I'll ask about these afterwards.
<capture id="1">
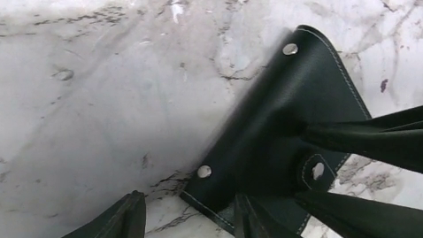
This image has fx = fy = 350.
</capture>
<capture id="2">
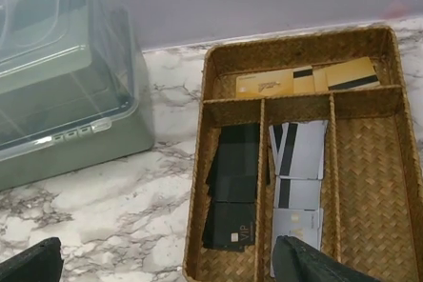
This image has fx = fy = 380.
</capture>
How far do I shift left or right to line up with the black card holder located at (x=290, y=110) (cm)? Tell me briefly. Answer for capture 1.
Estimate: 4.9 centimetres to the right.
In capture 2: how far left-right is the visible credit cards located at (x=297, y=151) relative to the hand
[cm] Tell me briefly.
16.1 centimetres to the right, approximately.
